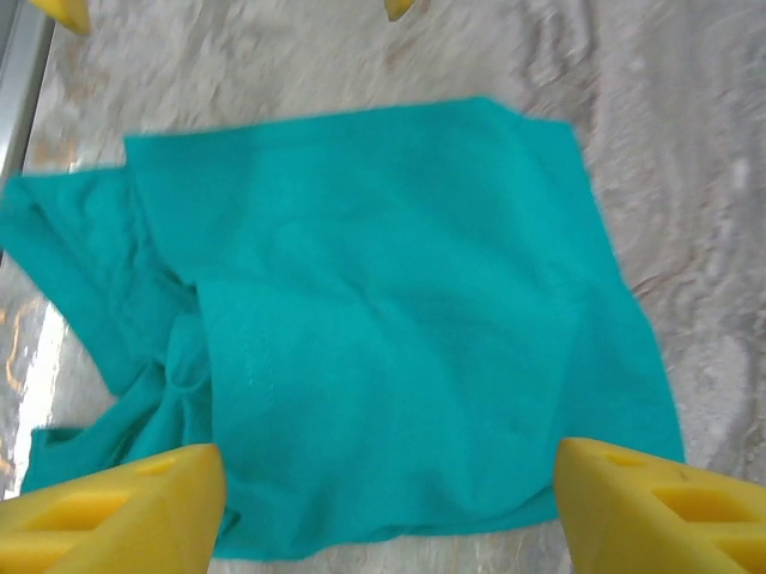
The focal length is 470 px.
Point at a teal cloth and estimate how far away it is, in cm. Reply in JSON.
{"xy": [341, 311], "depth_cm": 16.0}
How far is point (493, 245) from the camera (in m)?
0.213
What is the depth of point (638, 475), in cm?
7.4
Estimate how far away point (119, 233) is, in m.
0.193
